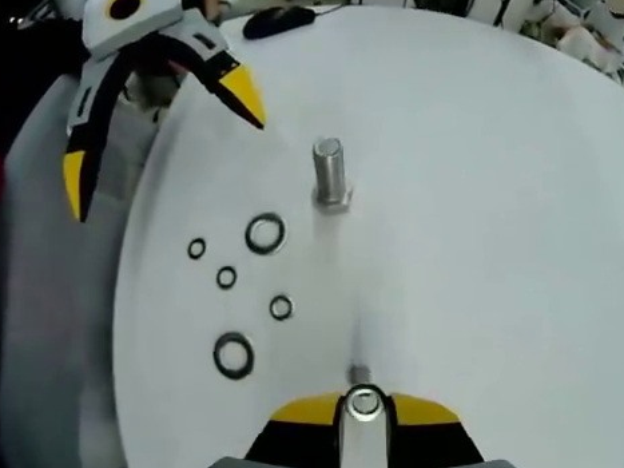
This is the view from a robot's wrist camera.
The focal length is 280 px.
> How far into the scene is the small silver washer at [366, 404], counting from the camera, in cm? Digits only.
11.3
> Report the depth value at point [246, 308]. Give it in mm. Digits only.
205
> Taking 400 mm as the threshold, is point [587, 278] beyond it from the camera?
No
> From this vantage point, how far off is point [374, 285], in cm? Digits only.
19.9
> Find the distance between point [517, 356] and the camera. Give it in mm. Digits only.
163
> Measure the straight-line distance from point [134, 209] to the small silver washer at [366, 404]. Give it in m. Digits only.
0.279
